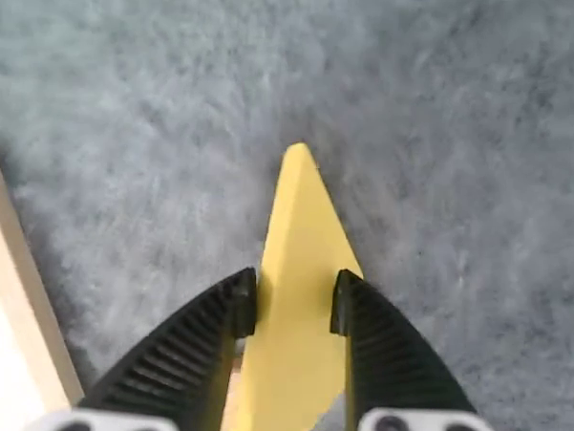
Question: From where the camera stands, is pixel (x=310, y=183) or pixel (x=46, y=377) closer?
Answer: pixel (x=310, y=183)

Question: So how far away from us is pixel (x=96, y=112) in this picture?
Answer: about 12.5cm

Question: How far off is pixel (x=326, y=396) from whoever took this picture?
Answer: about 14.3cm

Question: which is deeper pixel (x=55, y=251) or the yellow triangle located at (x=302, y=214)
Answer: pixel (x=55, y=251)

